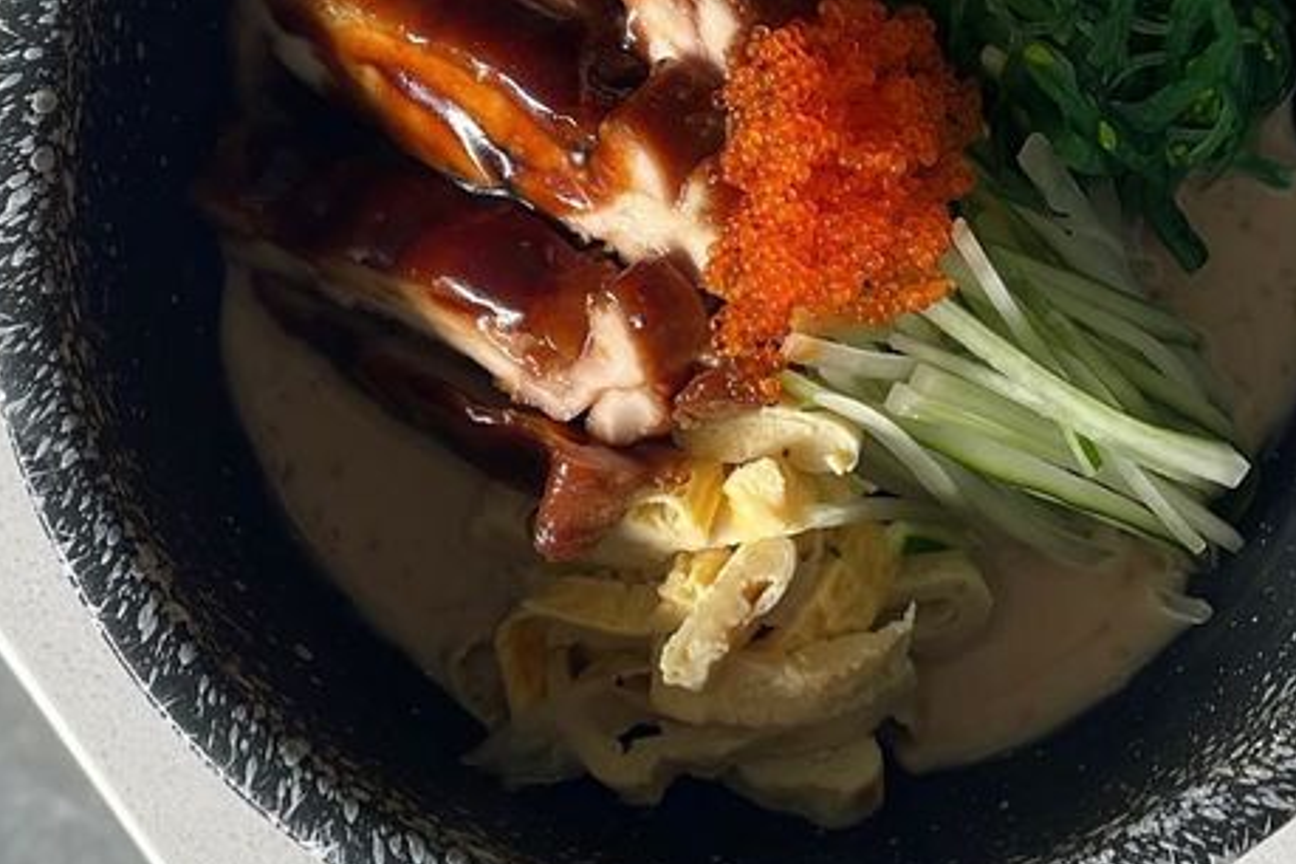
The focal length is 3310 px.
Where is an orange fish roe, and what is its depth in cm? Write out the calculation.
Position in the image: (837, 176)
Endpoints: (769, 396), (890, 9)
Size in pixels = √((890 - 769)² + (396 - 9)²) = 405 px
True size ≈ 4.9 cm
Depth = focal length · true size / size in pixels = 3310 · 4.9 / 405 = 40.0 cm
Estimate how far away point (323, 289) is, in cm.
43.1
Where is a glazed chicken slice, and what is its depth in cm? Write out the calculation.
Position in the image: (461, 275)
Endpoints: (213, 168), (687, 376)
Size in pixels = √((687 - 213)² + (376 - 168)²) = 518 px
True size ≈ 6.5 cm
Depth = focal length · true size / size in pixels = 3310 · 6.5 / 518 = 41.5 cm
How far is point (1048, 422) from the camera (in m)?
0.43
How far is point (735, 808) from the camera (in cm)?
42.6
